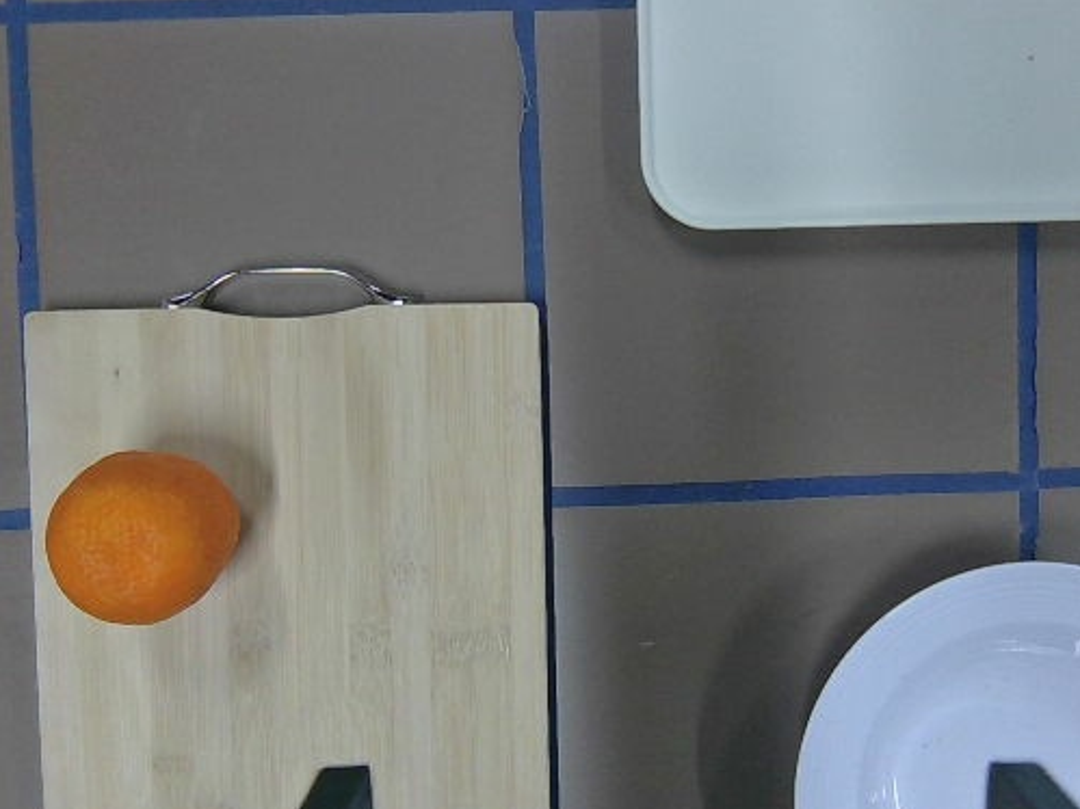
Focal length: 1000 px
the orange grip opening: 0.077m
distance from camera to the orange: 0.411m
